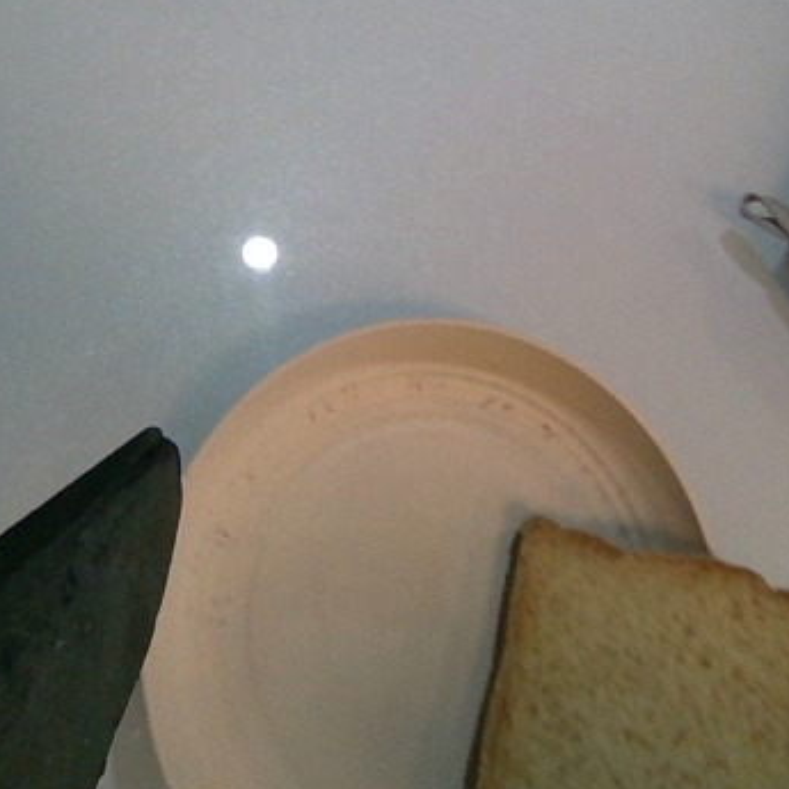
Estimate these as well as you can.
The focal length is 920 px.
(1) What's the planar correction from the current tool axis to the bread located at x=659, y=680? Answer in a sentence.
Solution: To point right at the bread located at x=659, y=680, I need to shift 5.9 cm right and 21.5 cm down.
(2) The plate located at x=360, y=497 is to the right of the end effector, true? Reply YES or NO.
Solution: NO
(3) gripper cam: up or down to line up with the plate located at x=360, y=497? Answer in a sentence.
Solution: In the wrist camera frame, the gripper points at the plate located at x=360, y=497 by going down.
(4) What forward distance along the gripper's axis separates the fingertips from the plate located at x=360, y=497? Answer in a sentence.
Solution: Moving straight along its axis, the tool tip reaches the level of the plate located at x=360, y=497 after 18.4 cm.
